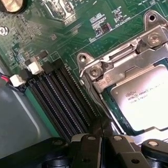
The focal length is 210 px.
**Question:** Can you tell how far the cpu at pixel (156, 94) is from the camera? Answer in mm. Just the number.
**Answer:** 144

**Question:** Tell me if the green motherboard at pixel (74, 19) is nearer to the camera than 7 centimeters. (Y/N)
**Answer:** N

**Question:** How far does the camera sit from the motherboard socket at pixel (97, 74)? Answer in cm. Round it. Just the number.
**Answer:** 15

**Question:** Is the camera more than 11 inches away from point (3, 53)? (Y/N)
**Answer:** N

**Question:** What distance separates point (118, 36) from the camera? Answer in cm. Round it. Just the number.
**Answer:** 15

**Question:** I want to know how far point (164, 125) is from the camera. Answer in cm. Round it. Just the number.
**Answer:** 15

